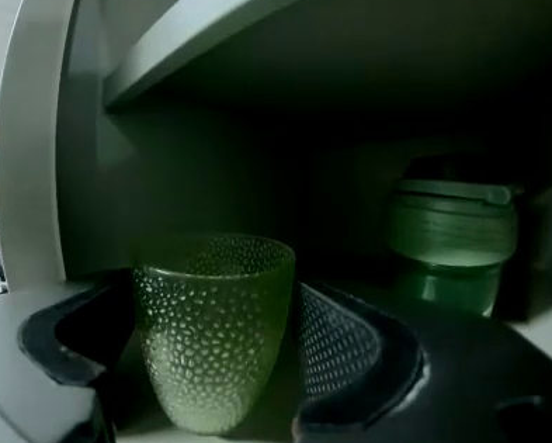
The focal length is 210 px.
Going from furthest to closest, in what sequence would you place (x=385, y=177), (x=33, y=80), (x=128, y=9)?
(x=385, y=177), (x=128, y=9), (x=33, y=80)

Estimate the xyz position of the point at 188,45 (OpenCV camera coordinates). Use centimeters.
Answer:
(-2.5, -5.6, 4.9)

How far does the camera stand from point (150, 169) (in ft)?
0.395

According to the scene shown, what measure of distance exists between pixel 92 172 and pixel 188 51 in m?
0.088

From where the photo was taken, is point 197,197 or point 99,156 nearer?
point 99,156

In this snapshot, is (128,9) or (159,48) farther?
(128,9)

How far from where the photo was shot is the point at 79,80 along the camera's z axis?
0.065 m

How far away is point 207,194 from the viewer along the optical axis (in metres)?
0.172

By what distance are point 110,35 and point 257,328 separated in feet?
0.584

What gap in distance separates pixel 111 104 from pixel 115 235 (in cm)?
8.0

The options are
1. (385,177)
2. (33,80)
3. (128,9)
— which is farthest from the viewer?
(385,177)

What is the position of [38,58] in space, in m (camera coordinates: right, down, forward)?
(-0.090, -0.060, 0.032)

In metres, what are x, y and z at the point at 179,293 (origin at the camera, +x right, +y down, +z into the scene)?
(-0.029, 0.024, 0.063)

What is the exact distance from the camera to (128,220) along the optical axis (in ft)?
0.370

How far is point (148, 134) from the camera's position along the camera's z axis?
0.113 m

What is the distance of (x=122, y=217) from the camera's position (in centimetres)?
10.9

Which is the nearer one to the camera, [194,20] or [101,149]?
[194,20]

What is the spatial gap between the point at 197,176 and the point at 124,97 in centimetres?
8.8

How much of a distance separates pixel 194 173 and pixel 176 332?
120 millimetres

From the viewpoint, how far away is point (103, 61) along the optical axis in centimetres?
7.3

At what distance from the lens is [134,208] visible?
11.5cm

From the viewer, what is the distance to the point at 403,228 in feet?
0.408

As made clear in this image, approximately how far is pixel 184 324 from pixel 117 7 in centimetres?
18.8
